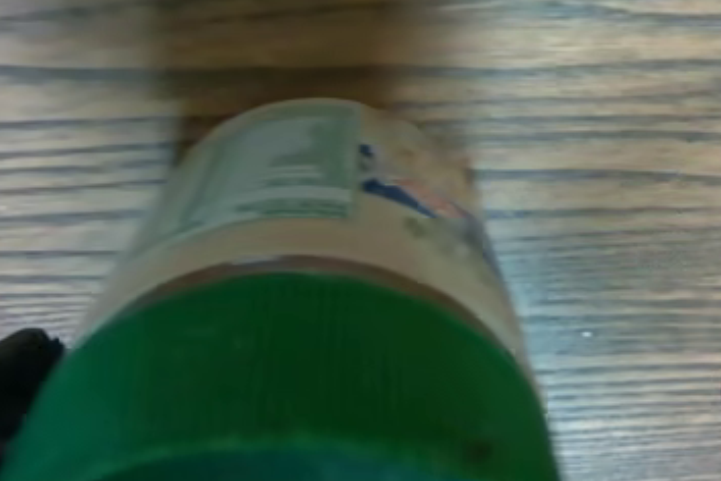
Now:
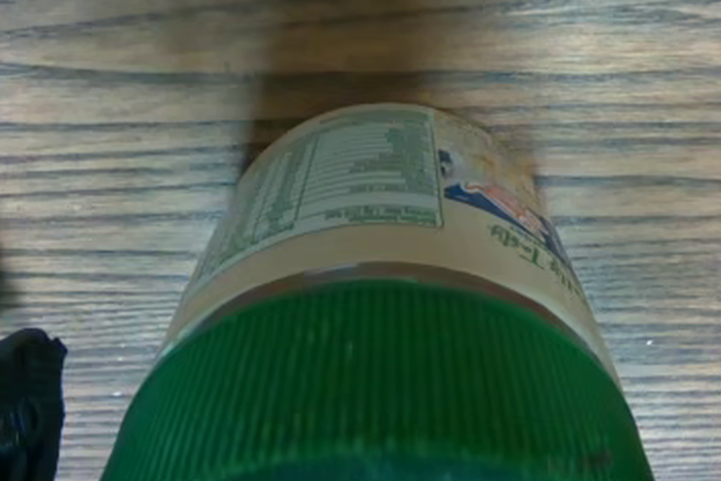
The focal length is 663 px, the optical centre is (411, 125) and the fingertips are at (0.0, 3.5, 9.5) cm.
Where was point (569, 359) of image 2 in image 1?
[473, 350]
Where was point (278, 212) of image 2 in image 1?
[194, 208]
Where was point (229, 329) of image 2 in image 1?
[127, 325]
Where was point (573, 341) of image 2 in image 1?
[480, 332]
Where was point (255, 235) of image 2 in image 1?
[169, 231]
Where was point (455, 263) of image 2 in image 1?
[363, 256]
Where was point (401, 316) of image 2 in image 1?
[295, 308]
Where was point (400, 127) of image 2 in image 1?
[323, 121]
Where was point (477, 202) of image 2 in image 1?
[394, 195]
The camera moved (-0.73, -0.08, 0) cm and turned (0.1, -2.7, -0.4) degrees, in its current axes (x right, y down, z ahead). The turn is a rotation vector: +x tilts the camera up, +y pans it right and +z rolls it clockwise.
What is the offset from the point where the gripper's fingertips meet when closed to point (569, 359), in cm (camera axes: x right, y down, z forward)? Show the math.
Match in image 1: (473, 350)
Lens distortion: small
With the camera's turn undone = (473, 350) rotated by (-0.1, 2.7, 0.4) degrees = (503, 353)
Disparity in x = 503 − 569 = -66 px
Pixels from centre = 503 − 411 = 92 px
Depth = (focal length × move right − pixels from centre × move ahead) / disparity = (663 × (-0.73) − 92 × 0) / (-66) = (-483.99 − 0) / (-66) = -483.99 / (-66) = 7.3 cm
Right of the camera = (x − centre x) × depth / focal length = (569 − 411) × 7.3 / 663 = 1.7 cm
Down from the camera = (y − centre y) × depth / focal length = (359 − 125) × 7.3 / 663 = 2.6 cm
From the fingertips = (right, down, depth) − fingertips = (1.7, 2.6, 7.3) − (0.0, 3.5, 9.5) = (1.7, -0.9, -2.2) cm
Would closing now pinch that exact spot? maybe
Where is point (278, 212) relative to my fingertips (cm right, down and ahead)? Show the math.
Match in image 1: (194, 208)
Lens distortion: small
With the camera's turn undone = (194, 208) rotated by (-0.1, 2.7, 0.4) degrees = (227, 207)
Disparity in x = 227 − 278 = -51 px
Pixels from centre = 227 − 411 = -184 px
Depth = (focal length × move right − pixels from centre × move ahead) / disparity = (663 × (-0.73) − (-184) × 0) / (-51) = (-483.99 − 0) / (-51) = -483.99 / (-51) = 9.5 cm
Right of the camera = (x − centre x) × depth / focal length = (278 − 411) × 9.5 / 663 = -1.9 cm
Down from the camera = (y − centre y) × depth / focal length = (212 − 125) × 9.5 / 663 = 1.2 cm
From the fingertips = (right, down, depth) − fingertips = (-1.9, 1.2, 9.5) − (0.0, 3.5, 9.5) = (-1.9, -2.3, 0.0) cm
Would closing now pinch that exact spot? no
